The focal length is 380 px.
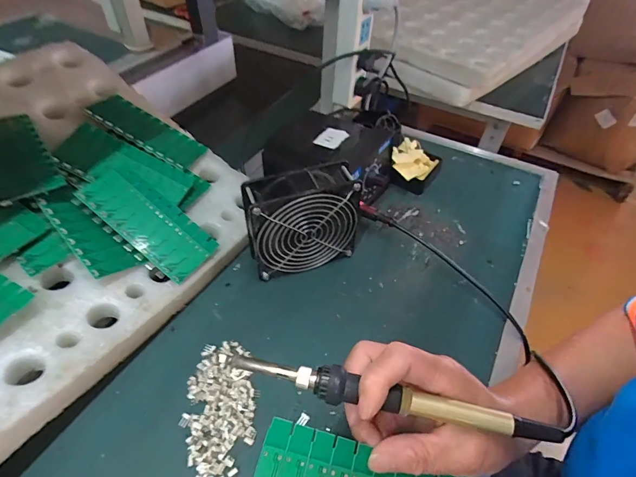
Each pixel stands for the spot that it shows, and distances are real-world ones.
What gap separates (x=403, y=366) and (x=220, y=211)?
0.314 metres

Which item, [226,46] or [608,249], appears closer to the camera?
[226,46]

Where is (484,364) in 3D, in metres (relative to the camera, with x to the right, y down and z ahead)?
(0.169, 0.128, 0.389)

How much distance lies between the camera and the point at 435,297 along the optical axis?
0.440 metres

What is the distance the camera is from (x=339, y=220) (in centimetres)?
41.4

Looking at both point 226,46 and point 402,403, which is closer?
point 402,403

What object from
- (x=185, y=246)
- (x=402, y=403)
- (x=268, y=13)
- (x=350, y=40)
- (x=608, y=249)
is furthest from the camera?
(x=608, y=249)

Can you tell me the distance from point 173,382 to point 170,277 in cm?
10.2

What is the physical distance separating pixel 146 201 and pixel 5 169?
130 millimetres

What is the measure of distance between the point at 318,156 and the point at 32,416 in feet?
1.212

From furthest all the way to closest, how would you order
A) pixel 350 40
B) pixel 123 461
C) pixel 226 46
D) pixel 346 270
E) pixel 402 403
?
pixel 226 46 → pixel 350 40 → pixel 346 270 → pixel 123 461 → pixel 402 403

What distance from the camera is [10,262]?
354mm

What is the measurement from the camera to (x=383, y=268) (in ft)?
1.529

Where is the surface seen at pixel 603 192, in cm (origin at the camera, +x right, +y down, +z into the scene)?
(132.7, -21.5, 177.1)

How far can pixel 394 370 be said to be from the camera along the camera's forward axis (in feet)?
0.707

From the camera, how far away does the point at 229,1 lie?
1071mm

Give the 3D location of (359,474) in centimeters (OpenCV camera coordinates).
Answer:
(2.5, 14.3, 23.1)

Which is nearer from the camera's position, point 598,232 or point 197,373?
point 197,373

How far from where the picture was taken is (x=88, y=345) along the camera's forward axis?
0.331 m

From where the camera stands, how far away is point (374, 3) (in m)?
0.537

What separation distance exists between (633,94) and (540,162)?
40.6cm

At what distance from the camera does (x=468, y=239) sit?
0.503 metres

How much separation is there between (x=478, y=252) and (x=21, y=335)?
48.7 centimetres
